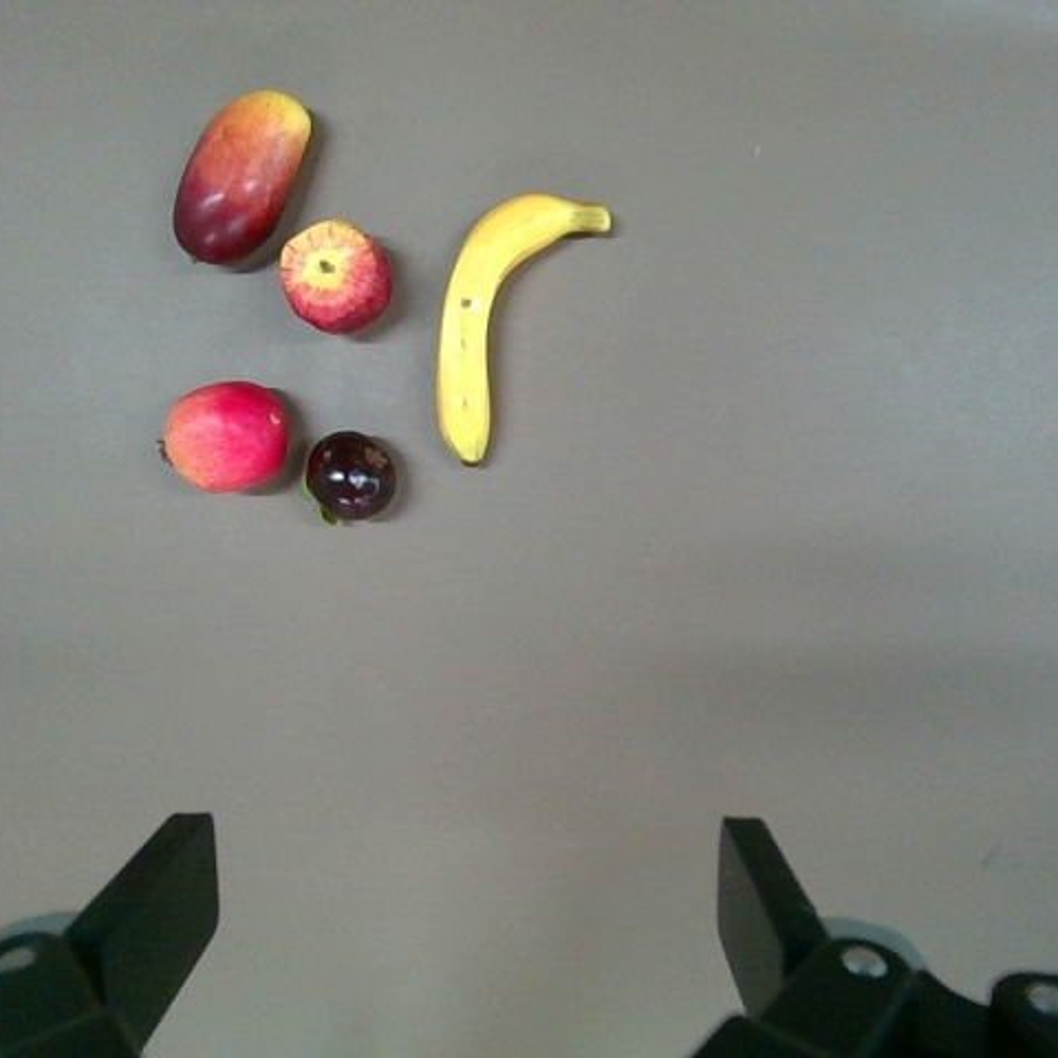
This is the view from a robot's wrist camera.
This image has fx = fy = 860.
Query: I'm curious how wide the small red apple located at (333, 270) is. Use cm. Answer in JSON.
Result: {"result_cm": 6.7}
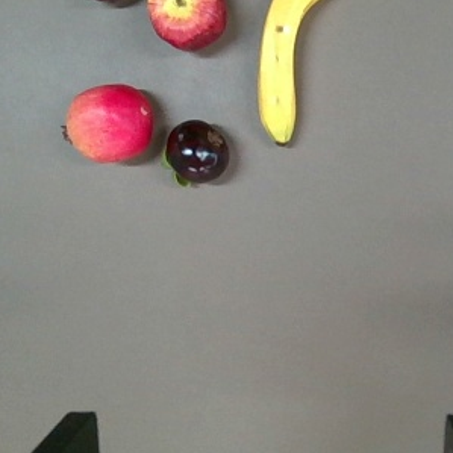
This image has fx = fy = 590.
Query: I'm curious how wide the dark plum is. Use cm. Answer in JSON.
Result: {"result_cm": 6.0}
